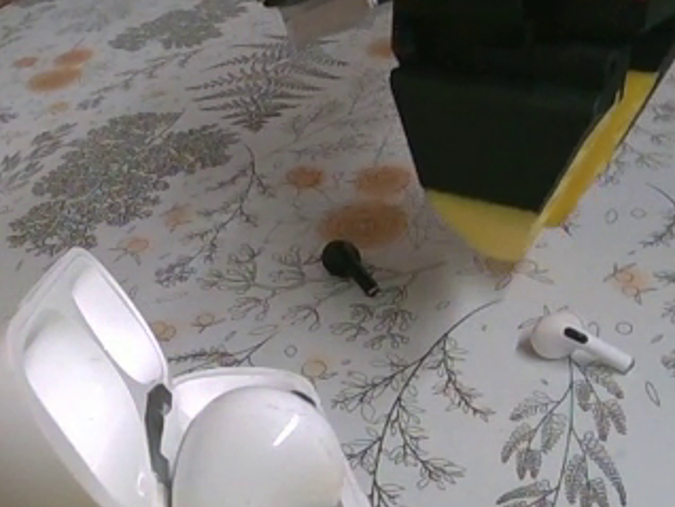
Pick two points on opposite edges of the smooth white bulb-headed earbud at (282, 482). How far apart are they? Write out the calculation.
Physical size ≈ 1.5 cm
Edges: (172, 482), (342, 482)
Size in pixels = 342 - 172 = 170 px
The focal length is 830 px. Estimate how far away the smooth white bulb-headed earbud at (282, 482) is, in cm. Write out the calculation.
Distance from the camera = focal length × physical size / size in pixels = 830 × 1.5 / 170 = 7.3 cm
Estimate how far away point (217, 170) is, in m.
0.44
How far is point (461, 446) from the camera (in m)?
0.26
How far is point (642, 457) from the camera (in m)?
0.25
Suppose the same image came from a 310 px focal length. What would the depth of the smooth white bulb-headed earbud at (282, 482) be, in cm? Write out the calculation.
Distance from the camera = focal length × physical size / size in pixels = 310 × 1.5 / 170 = 2.7 cm
